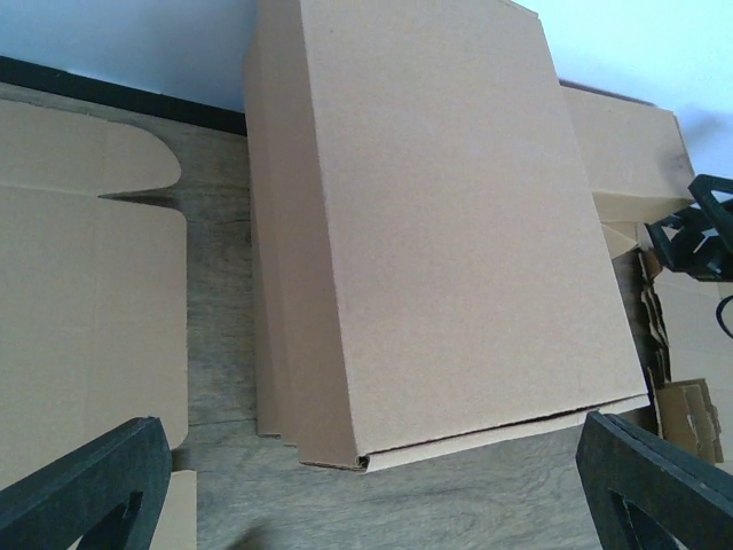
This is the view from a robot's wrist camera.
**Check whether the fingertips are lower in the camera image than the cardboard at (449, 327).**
Yes.

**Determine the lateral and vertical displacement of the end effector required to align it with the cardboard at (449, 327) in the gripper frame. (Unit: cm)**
Right by 3.2 centimeters; down by 2.5 centimeters.

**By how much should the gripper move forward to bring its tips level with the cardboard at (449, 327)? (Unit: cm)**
Roughly 8.9 centimeters.

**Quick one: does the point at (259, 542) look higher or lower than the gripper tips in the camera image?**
Lower.

